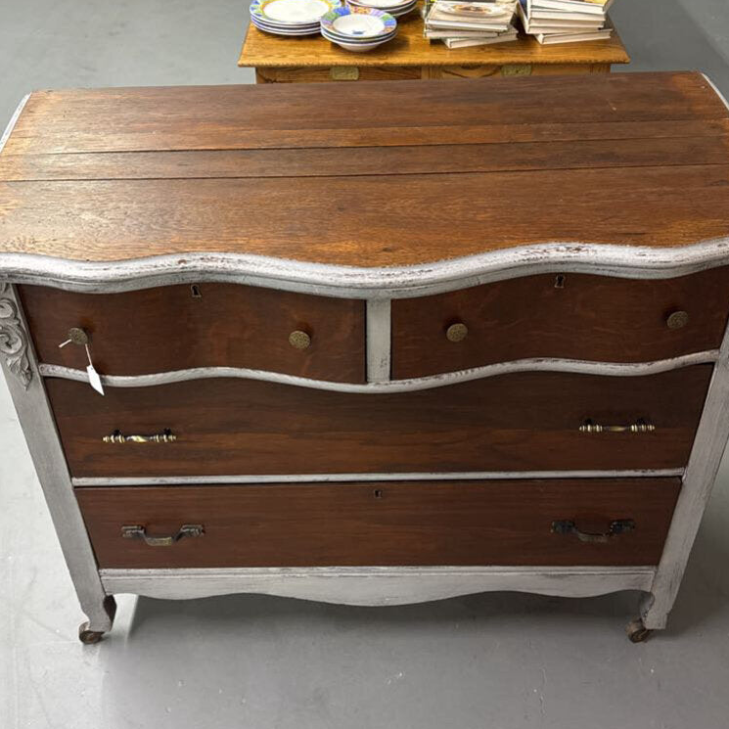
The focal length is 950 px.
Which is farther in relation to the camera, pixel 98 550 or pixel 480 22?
pixel 480 22

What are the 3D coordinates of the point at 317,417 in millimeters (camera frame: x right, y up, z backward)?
(-78, -88, -1584)

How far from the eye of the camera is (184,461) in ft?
5.41

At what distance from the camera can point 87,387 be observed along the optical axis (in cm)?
154

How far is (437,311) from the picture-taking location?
1406 mm

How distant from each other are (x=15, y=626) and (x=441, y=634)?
0.89m

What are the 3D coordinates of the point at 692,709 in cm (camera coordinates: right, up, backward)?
(63, -66, -183)

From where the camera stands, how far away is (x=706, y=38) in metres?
4.45

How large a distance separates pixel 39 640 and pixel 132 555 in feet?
1.18

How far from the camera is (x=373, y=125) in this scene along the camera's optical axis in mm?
1716

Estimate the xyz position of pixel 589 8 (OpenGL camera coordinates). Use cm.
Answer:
(66, 105, -281)

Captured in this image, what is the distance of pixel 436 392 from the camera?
1.56m

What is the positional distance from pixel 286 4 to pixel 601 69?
1023 mm

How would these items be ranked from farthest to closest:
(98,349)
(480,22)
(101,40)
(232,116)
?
1. (101,40)
2. (480,22)
3. (232,116)
4. (98,349)

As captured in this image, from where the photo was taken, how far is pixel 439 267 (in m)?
1.33

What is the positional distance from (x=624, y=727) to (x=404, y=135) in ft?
3.86

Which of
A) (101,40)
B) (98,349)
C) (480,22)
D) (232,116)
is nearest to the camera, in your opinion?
(98,349)

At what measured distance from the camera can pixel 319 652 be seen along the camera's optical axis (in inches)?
76.4

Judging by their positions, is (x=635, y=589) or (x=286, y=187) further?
(x=635, y=589)

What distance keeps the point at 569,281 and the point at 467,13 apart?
1.71 m

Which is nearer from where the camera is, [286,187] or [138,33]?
[286,187]

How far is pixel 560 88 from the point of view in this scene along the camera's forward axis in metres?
1.83

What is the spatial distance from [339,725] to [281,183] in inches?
40.3
